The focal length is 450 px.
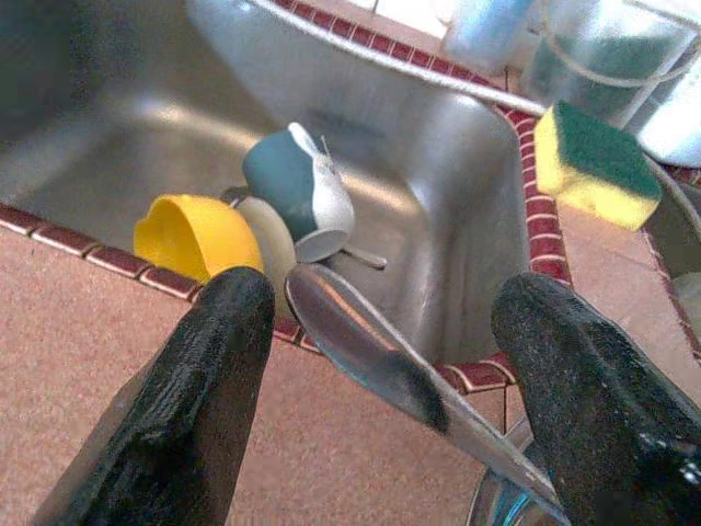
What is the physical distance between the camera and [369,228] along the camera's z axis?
447mm

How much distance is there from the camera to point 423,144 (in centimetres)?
42.8

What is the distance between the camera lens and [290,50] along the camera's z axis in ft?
1.331

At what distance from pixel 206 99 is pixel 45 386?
0.394 meters

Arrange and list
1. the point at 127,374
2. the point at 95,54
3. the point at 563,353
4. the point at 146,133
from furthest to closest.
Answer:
the point at 146,133, the point at 95,54, the point at 127,374, the point at 563,353

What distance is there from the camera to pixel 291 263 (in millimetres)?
292

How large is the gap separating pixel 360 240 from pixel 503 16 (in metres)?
0.230

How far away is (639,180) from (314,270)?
0.250 m

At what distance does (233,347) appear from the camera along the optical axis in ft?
0.246

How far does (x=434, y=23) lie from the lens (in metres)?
0.439

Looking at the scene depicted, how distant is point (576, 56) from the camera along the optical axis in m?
0.337

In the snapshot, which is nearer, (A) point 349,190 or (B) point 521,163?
(B) point 521,163

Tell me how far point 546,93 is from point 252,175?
0.250 meters

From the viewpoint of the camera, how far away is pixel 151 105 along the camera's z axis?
0.445m

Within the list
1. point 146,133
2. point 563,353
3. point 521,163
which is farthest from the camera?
point 146,133

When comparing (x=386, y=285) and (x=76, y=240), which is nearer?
(x=76, y=240)

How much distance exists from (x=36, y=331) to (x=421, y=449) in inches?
4.67

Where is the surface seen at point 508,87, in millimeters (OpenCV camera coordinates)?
(135, -152, 391)

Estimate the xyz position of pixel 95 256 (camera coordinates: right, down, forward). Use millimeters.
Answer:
(-88, -1, 149)

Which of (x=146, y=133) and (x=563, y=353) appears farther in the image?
(x=146, y=133)

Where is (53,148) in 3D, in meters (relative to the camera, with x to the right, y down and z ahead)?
(-0.259, -0.094, 0.375)

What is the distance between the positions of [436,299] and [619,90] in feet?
0.704

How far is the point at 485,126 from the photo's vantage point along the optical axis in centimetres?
38.8
